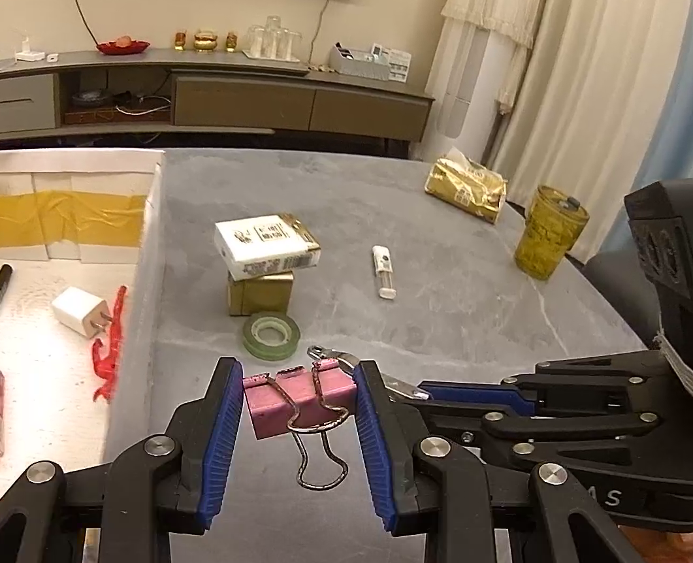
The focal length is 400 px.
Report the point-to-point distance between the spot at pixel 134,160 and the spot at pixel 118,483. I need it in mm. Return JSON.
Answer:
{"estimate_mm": 304}
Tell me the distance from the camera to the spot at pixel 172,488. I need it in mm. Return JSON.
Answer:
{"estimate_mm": 67}
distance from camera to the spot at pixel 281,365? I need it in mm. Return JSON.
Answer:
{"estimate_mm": 315}
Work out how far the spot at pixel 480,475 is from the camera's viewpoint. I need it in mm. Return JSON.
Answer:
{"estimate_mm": 73}
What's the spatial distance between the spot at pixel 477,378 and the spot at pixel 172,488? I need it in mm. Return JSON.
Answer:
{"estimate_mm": 331}
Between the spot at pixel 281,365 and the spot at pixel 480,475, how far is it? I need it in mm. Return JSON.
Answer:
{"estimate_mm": 257}
